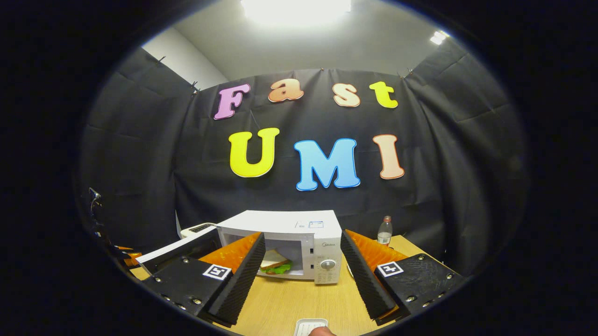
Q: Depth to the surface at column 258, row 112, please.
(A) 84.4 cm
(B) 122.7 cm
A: (A) 84.4 cm
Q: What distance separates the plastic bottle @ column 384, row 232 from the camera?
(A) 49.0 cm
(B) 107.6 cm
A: (A) 49.0 cm
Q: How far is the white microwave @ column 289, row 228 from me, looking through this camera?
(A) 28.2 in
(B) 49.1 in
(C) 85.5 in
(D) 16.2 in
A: (D) 16.2 in
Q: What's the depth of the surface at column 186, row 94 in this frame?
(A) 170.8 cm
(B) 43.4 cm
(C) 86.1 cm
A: (C) 86.1 cm
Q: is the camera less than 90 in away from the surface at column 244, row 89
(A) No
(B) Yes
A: (B) Yes
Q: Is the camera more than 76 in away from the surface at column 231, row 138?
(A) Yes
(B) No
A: (B) No
